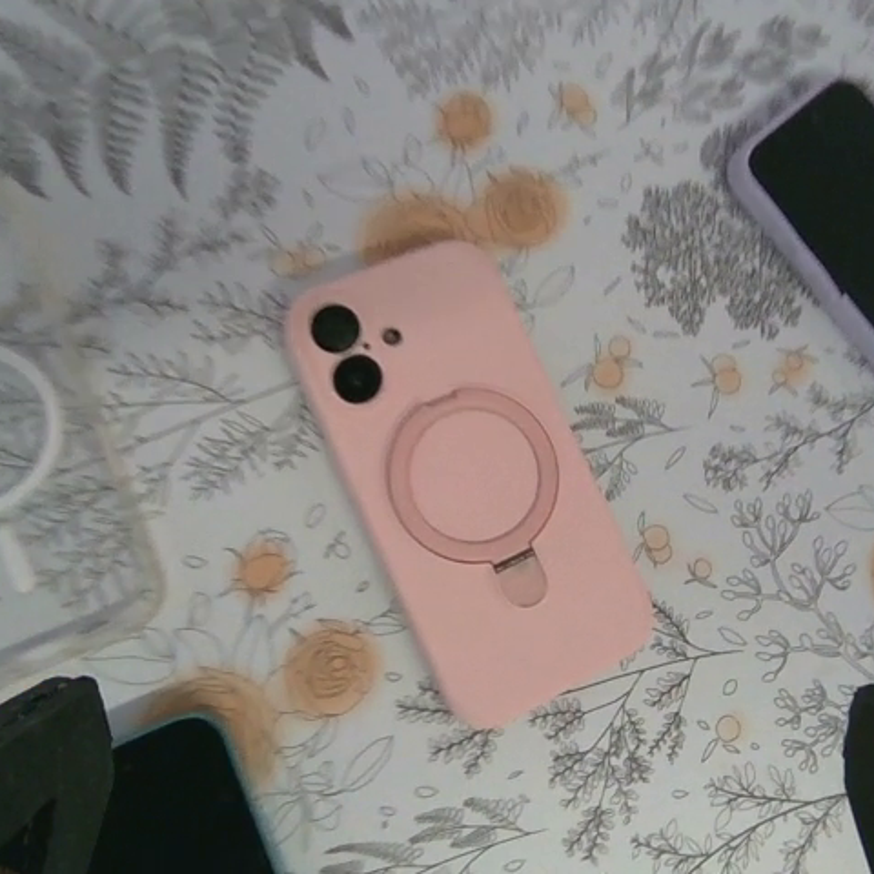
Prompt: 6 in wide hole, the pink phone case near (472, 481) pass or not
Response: Yes

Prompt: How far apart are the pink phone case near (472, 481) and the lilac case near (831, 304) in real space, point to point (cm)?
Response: ~16.1 cm

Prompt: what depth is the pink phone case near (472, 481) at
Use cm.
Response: The camera is 25.5 cm from the pink phone case near (472, 481).

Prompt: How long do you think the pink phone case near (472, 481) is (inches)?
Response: Probably 5.9 in.

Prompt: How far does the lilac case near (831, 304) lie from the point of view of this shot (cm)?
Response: Approximately 30.3 cm.

